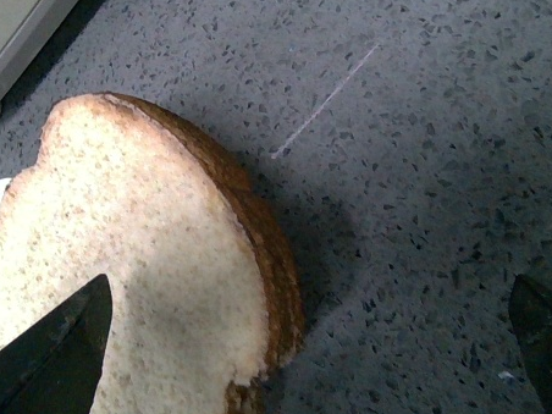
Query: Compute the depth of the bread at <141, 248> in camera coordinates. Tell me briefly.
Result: It's about 4.4 inches away.
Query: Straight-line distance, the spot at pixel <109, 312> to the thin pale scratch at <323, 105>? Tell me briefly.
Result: Looks like 3.0 inches.
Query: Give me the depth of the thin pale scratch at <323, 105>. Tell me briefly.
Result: I'd say 5.2 inches.
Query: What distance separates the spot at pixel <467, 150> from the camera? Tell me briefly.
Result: The camera is 4.5 inches from the spot at pixel <467, 150>.
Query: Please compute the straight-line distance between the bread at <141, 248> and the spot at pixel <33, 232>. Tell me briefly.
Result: They're about 1.7 inches apart.
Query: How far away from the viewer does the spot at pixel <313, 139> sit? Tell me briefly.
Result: Approximately 5.2 inches.
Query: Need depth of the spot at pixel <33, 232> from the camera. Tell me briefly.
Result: That's 5.2 inches.
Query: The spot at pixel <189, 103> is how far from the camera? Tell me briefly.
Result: The camera is 6.2 inches from the spot at pixel <189, 103>.
